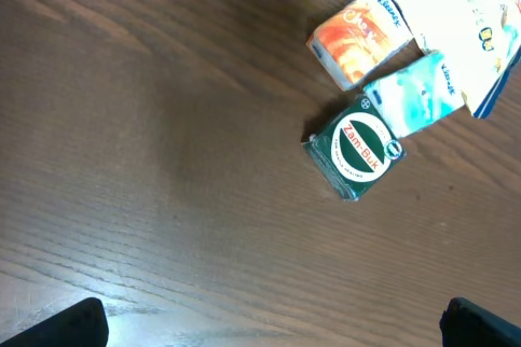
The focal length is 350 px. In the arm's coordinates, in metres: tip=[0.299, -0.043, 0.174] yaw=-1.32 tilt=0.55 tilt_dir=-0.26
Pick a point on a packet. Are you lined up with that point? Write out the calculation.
Packet: pixel (356, 150)
Where the gripper would land: (200, 241)
Offset right in the image ≈ 0.118 m
Offset up in the image ≈ 0.073 m
Image right, in the arm's axes = (cos(yaw), sin(yaw)) = (cos(-1.32), sin(-1.32)) = (0.248, -0.969)
Image up, in the arm's axes = (-sin(yaw), cos(yaw)) = (0.969, 0.248)
Move = offset right * image right + offset up * image up = 0.118 * (0.248, -0.969) + 0.073 * (0.969, 0.248) = (0.100, -0.096) m
New position = tip + move = (0.299, -0.043) + (0.100, -0.096) = (0.399, -0.139) m
Length of the move = sqrt(0.100^2 + (-0.096)^2) = 0.139 m
Lined up (within 0.02 m)? 0.139 >= 0.02, so no
